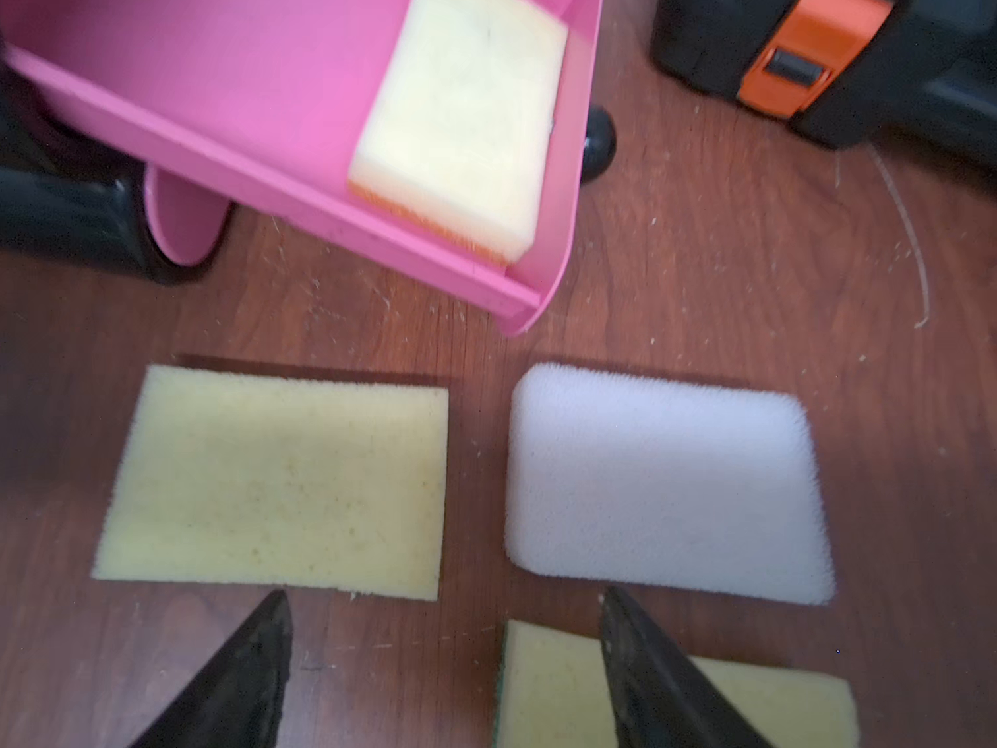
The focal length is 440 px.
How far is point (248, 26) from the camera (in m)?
0.168
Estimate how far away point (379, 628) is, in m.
0.163
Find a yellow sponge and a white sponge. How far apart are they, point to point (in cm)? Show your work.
Yellow sponge: pixel (277, 479), depth ~ 16.5 cm
White sponge: pixel (660, 479), depth ~ 17.1 cm
Offset in the image plane ~ 14.5 cm
Depth offset = 17.1 - 16.5 = 0.6 cm
Straight-line distance = sqrt(offset in the image plane**2 + depth offset**2) = sqrt(14.5**2 + 0.6**2) = 14.5 cm
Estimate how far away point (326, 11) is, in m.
0.185
